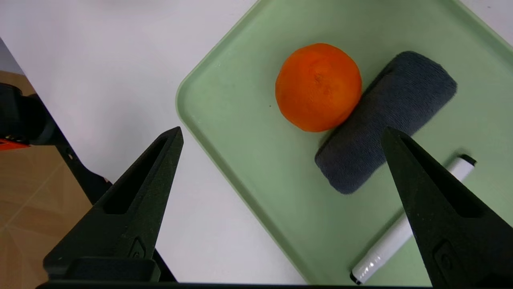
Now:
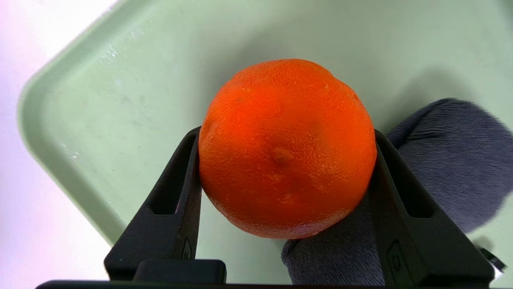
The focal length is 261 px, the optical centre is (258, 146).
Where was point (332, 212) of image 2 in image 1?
[322, 96]
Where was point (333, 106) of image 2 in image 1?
[318, 52]
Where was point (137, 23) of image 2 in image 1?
[231, 47]
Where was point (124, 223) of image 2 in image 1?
[224, 158]
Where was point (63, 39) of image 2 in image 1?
[196, 61]
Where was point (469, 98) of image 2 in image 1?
[427, 55]
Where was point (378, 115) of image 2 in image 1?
[369, 74]
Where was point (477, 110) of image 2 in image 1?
[410, 52]
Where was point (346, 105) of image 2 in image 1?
[325, 51]
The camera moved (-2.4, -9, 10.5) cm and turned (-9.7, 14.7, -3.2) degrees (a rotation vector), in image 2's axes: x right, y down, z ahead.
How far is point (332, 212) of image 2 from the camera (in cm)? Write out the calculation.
In image 1: (322, 96)
Lens distortion: small
Corrected for the turn = (322, 96) rotated by (9.7, -14.7, 3.2) degrees = (259, 52)
Parallax in y = 52 - 212 = -160 px
Pixels from centre = 52 - 146 = -94 px
Depth = (focal length · move down - pixels from centre · move ahead) / parallax = (261 · (-9) - (-94) · 10.5) / (-160) = (-2349 - (-987)) / (-160) = -1362 / (-160) = 8.5 cm
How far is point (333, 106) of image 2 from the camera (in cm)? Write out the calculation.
In image 1: (318, 52)
Lens distortion: small
Corrected for the turn = (318, 52) rotated by (9.7, -14.7, 3.2) degrees = (259, 4)
Parallax in y = 4 - 106 = -102 px
Pixels from centre = 4 - 146 = -142 px
Depth = (focal length · move down - pixels from centre · move ahead) / parallax = (261 · (-9) - (-142) · 10.5) / (-102) = (-2349 - (-1491)) / (-102) = -858 / (-102) = 8.4 cm
